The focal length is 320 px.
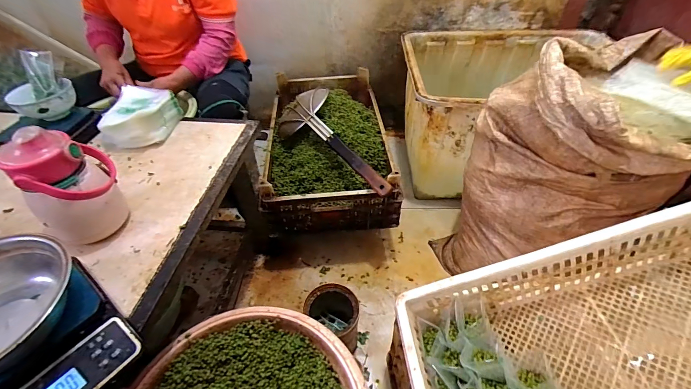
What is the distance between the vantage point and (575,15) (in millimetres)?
1170

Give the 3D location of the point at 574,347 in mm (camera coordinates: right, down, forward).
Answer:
(398, 267, 554)

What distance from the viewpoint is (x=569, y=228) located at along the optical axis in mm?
698

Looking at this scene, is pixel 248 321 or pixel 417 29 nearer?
pixel 248 321

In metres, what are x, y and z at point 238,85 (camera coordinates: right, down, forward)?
(-0.343, -0.347, 1.019)

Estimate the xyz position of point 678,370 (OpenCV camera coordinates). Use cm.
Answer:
(50.2, 26.5, 48.1)

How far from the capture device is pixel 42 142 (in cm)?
44.8

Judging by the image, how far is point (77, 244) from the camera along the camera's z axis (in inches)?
19.70

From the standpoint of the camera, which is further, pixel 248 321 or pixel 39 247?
pixel 248 321

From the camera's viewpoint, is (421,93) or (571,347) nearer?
(571,347)

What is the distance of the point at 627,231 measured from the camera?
49.9cm

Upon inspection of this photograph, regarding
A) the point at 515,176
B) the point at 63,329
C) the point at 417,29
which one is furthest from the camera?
the point at 417,29

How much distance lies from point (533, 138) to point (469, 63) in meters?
0.77

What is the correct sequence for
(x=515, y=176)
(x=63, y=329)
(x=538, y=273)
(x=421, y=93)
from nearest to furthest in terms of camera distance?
(x=63, y=329) < (x=538, y=273) < (x=515, y=176) < (x=421, y=93)

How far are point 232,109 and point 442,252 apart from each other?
779 millimetres

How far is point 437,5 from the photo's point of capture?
1.16m

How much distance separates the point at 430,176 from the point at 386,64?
53.1cm

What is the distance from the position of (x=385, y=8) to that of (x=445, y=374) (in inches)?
46.98

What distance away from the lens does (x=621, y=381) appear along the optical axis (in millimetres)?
503

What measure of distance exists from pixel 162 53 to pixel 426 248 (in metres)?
1.06

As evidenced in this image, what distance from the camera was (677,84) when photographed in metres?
0.56

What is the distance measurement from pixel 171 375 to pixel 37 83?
705 mm

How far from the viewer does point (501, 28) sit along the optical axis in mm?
1221
